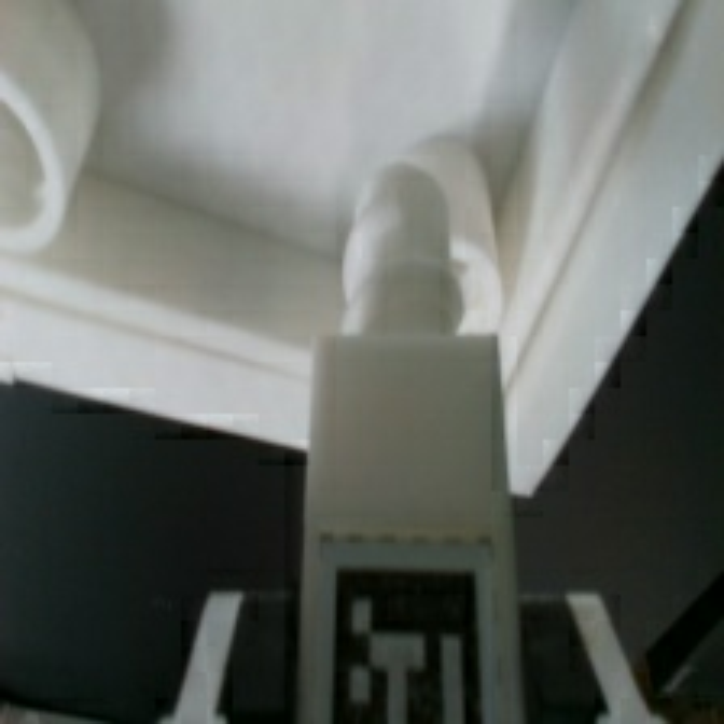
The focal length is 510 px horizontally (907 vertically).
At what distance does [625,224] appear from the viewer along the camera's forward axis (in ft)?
0.417

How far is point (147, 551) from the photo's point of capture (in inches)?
9.87

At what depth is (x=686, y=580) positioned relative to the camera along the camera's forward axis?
0.265m

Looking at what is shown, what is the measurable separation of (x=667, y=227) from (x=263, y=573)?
0.202m

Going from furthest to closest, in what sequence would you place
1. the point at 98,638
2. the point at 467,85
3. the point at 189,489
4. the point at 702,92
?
the point at 98,638
the point at 189,489
the point at 467,85
the point at 702,92

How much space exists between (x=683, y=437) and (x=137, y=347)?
20.8 centimetres

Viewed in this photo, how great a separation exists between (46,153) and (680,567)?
0.934 feet

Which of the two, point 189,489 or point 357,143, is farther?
point 189,489

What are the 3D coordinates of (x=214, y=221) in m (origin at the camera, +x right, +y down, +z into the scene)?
(-0.047, -0.024, 0.158)

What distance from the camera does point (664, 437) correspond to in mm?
212

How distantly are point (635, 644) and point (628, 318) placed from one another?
205mm

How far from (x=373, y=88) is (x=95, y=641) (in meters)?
0.259

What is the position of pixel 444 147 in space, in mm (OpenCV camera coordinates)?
(22, -33, 143)

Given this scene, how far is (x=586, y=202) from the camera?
0.410 ft

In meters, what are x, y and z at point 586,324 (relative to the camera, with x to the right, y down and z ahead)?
(0.061, -0.005, 0.142)

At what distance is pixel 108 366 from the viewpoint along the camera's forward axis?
15.0 centimetres

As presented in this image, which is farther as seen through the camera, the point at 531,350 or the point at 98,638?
the point at 98,638

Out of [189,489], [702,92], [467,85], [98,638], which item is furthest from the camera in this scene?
[98,638]

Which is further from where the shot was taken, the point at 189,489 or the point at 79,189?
the point at 189,489

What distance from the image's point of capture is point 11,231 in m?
0.127

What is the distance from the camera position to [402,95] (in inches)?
5.54

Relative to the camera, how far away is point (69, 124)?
0.407ft

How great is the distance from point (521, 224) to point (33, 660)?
31.9cm
